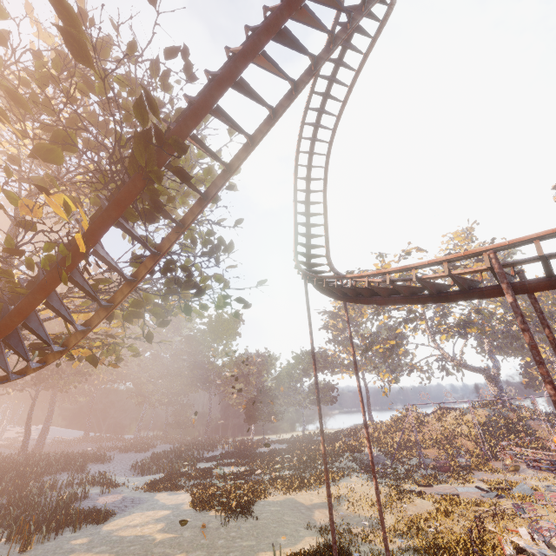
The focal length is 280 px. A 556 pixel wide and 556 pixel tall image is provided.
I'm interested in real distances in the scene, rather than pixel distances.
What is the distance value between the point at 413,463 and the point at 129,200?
38.6m

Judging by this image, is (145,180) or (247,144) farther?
(247,144)

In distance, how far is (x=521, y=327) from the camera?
5.99 metres

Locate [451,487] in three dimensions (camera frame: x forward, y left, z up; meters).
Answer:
(22.31, -13.91, -16.84)

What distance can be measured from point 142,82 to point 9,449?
233 ft

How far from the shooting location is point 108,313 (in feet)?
23.9

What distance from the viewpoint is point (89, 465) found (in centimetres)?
3725

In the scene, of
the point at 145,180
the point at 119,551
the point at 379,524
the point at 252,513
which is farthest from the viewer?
the point at 252,513

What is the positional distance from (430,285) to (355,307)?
209ft

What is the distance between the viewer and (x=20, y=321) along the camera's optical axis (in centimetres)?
688

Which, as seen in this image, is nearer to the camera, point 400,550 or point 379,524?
point 400,550

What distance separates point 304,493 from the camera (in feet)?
65.6

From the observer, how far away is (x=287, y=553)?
11898 mm

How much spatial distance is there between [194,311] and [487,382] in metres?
48.2

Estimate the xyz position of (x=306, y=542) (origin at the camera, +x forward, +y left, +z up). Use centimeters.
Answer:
(1297, -132, -1234)

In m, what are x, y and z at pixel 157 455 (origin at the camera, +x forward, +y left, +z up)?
(39.31, 17.01, -25.12)

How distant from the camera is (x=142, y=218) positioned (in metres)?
7.21

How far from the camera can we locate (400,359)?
6219cm

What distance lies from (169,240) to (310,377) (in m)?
65.7

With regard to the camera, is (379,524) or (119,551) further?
(379,524)

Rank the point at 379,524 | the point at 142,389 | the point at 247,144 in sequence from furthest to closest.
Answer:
the point at 142,389
the point at 379,524
the point at 247,144

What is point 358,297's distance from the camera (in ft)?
38.4

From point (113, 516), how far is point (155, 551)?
7254mm
